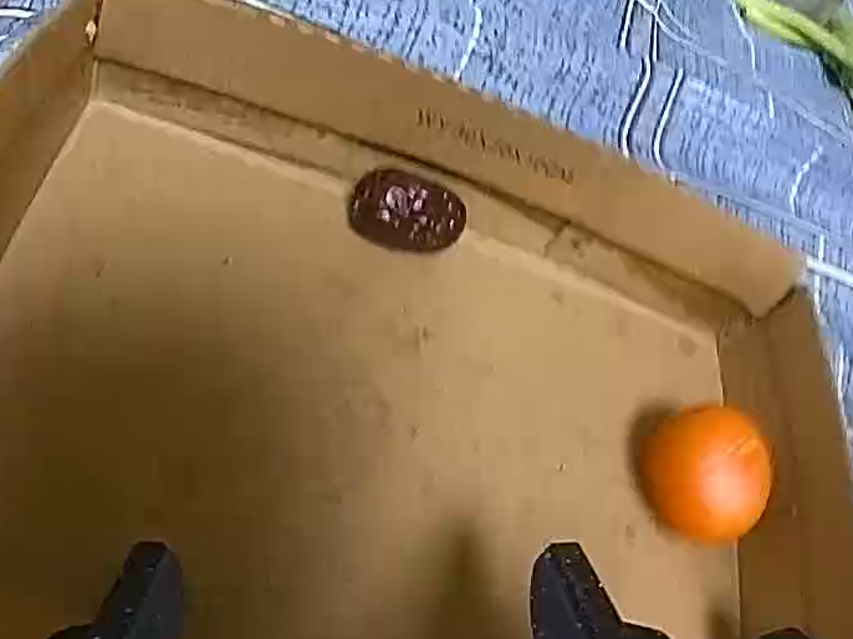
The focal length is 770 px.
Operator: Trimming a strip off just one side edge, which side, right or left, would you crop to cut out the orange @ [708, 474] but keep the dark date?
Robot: right
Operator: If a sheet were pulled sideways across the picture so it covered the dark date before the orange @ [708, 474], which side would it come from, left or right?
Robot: left
